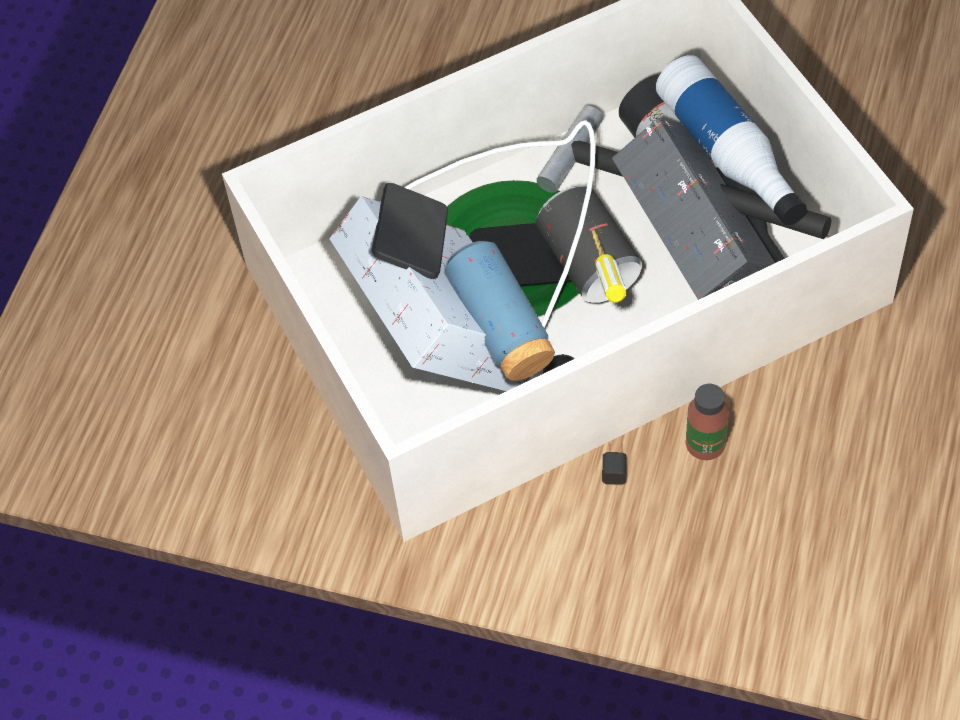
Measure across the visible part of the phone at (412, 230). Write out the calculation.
Actual size ≈ 7.4 cm
Edges: (377, 224), (444, 237)
Size in the image = √((444 − 377)² + (237 − 224)²) = 68 px
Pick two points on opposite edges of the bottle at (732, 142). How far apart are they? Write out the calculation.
Actual size ≈ 5.9 cm
Edges: (712, 160), (755, 124)
Size in the image = √((755 − 712)² + (160 − 124)²) = 56 px
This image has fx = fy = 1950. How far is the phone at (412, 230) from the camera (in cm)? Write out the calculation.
Distance = focal length × actual size / size in the image = 1950 × 7.4 / 68 = 212.2 cm
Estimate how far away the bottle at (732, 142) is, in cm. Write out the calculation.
Distance = focal length × actual size / size in the image = 1950 × 5.9 / 56 = 205.4 cm
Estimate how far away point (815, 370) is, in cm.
208.8
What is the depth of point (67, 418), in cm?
210.6
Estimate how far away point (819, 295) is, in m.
2.033
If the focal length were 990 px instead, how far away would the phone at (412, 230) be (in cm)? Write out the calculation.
Distance = focal length × actual size / size in the image = 990 × 7.4 / 68 = 107.7 cm
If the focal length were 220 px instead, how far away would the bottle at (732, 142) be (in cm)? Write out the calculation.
Distance = focal length × actual size / size in the image = 220 × 5.9 / 56 = 23.2 cm
